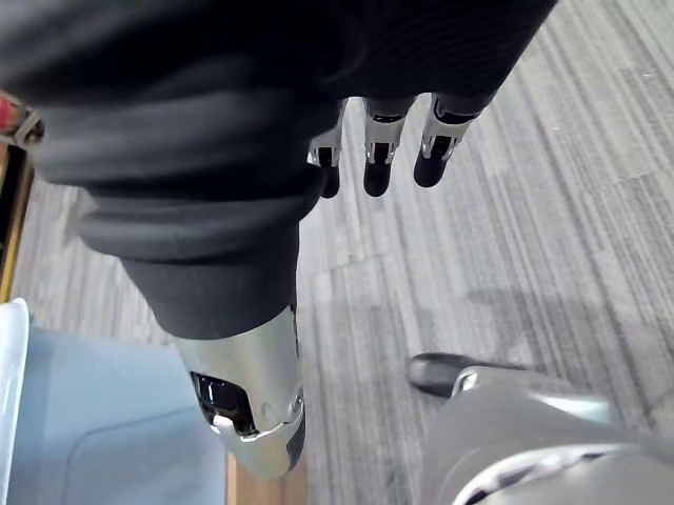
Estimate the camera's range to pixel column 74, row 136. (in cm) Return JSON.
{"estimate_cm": 4.7}

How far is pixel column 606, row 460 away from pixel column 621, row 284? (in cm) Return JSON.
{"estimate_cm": 44.0}

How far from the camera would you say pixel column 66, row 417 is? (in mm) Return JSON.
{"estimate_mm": 339}

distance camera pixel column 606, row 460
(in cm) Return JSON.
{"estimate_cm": 17.2}

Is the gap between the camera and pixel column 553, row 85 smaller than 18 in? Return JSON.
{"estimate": false}

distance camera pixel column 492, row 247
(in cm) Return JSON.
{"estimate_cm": 58.3}

